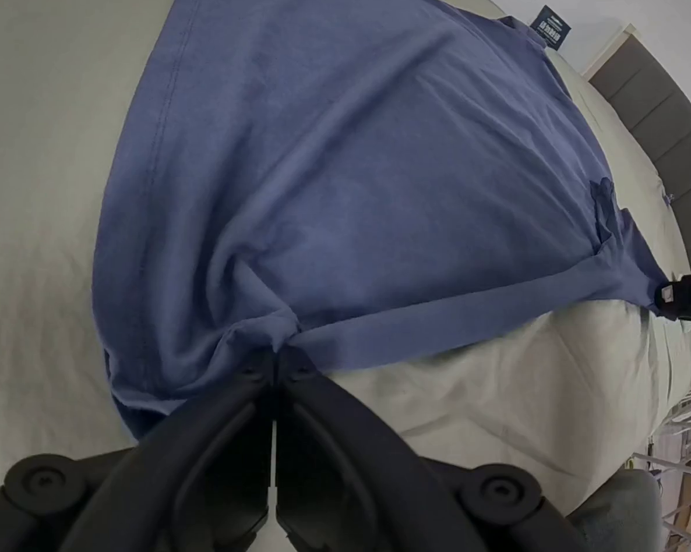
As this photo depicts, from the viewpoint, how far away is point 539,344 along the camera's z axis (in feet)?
0.634

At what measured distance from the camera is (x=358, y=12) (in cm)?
23.9

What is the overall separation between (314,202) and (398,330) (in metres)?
0.069

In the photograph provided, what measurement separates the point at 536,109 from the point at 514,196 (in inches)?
8.66

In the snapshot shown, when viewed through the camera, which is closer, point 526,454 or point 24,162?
point 24,162

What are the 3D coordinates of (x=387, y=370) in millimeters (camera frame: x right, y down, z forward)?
(19, 40, 139)

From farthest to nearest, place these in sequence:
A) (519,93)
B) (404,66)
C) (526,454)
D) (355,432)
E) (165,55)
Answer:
(519,93) → (404,66) → (526,454) → (165,55) → (355,432)

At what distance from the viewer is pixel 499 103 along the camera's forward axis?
0.931 feet

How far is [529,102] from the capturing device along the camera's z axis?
1.111ft

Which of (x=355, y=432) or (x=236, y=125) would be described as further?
(x=236, y=125)

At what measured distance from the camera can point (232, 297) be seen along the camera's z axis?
12.1 cm

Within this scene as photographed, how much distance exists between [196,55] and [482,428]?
0.843ft

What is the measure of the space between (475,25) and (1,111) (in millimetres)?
565

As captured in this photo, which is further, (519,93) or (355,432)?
(519,93)

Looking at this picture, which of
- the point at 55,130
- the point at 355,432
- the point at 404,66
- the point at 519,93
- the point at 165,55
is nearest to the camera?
the point at 355,432

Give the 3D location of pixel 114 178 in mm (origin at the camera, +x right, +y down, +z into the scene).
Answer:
(-94, -38, 108)

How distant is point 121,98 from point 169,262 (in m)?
0.093

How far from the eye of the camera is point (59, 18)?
10.7 cm

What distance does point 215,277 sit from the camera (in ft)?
0.388

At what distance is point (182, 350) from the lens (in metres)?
0.105

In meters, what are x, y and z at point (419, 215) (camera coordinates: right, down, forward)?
(0.041, -0.032, 0.177)

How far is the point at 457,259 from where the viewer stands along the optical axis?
6.99 inches

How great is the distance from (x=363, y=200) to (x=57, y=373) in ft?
0.502
